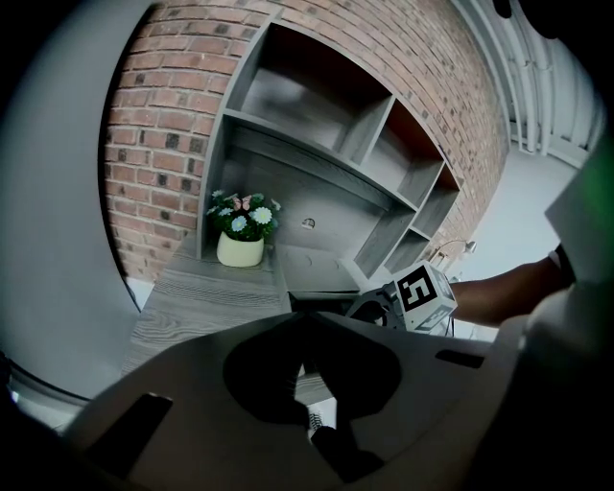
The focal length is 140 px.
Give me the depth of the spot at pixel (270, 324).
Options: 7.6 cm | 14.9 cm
7.6 cm
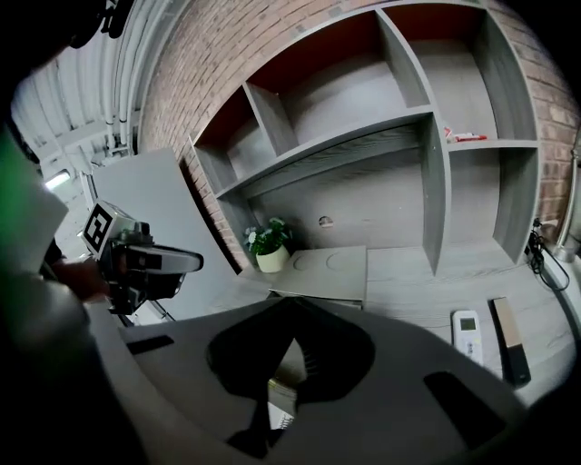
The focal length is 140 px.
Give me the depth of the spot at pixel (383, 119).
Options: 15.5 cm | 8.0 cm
15.5 cm
